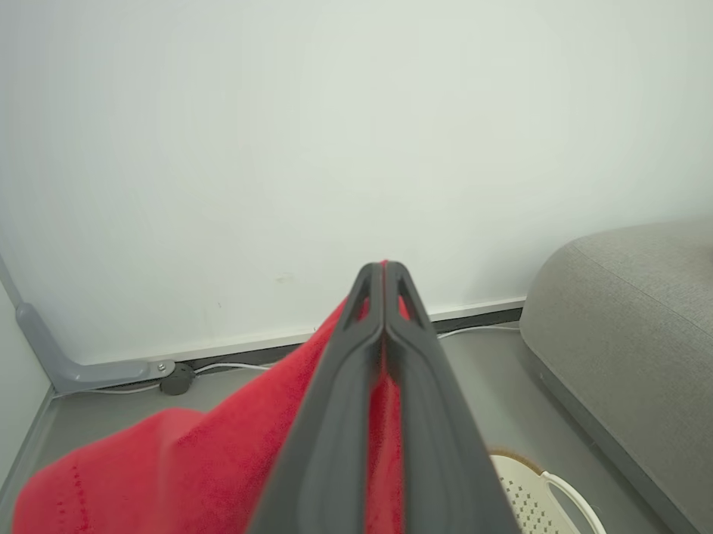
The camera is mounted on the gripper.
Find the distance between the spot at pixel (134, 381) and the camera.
62.8 centimeters.

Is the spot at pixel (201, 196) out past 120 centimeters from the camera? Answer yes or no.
No.

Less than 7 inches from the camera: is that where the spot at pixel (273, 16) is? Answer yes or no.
No.

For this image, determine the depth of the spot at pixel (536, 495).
42.6 centimeters.

